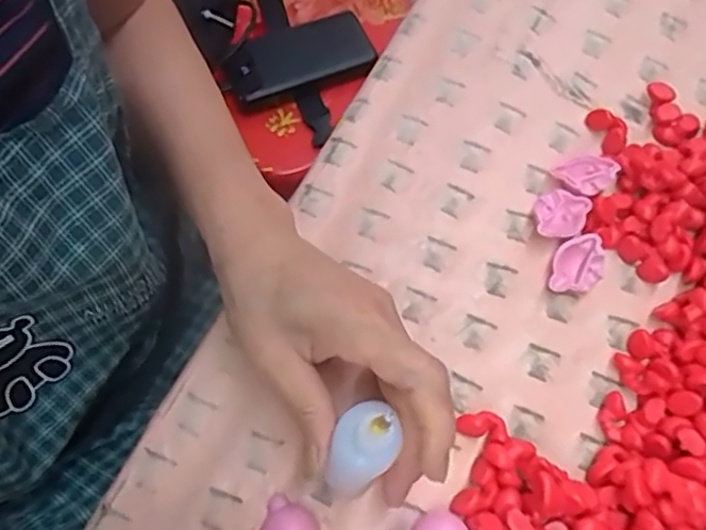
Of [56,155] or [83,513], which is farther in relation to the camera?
[83,513]

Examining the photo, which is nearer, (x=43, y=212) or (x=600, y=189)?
(x=43, y=212)

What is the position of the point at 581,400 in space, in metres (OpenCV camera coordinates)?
(0.125, 0.075, 0.374)

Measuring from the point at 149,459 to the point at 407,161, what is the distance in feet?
0.74

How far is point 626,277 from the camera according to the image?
40.0cm

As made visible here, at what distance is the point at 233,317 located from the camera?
1.040 feet

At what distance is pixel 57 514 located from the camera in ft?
1.39

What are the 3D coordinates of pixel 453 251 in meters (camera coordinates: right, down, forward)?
(0.058, -0.008, 0.391)

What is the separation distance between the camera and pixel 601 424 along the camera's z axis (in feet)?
1.20

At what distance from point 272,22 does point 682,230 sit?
1.691 ft

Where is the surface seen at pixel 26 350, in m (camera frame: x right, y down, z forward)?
(-0.160, 0.042, 0.316)

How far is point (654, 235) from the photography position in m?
0.40

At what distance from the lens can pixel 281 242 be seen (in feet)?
1.07

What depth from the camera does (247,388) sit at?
1.156 feet

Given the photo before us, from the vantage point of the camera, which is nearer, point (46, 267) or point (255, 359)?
point (46, 267)

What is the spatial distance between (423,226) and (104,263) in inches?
7.29

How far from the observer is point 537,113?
1.422ft

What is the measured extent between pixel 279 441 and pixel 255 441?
0.040ft

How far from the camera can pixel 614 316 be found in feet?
1.29

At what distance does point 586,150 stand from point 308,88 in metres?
0.37

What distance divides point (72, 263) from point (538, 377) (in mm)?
250

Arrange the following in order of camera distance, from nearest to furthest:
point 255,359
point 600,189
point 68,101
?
point 68,101, point 255,359, point 600,189

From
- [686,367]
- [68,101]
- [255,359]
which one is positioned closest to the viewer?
[68,101]
